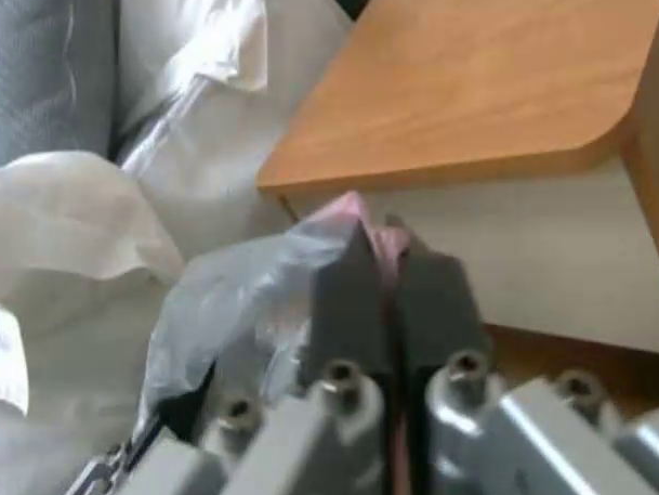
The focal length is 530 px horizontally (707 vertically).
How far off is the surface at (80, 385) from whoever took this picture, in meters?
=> 0.498
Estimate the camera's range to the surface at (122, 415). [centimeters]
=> 51.5
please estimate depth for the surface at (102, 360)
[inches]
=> 19.7
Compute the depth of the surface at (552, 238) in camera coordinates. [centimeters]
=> 35.8
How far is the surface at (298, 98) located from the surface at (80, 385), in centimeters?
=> 36.2
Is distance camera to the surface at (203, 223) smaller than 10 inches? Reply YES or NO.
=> NO.
